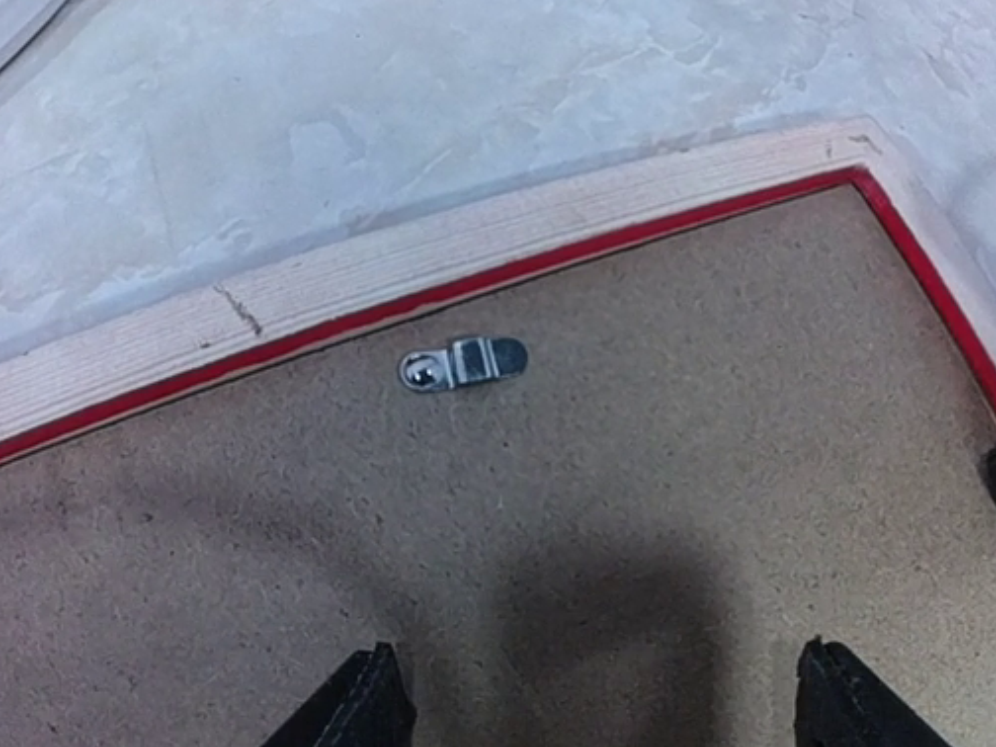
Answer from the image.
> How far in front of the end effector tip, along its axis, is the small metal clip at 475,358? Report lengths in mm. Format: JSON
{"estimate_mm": 51}
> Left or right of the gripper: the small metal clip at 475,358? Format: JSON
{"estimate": "left"}
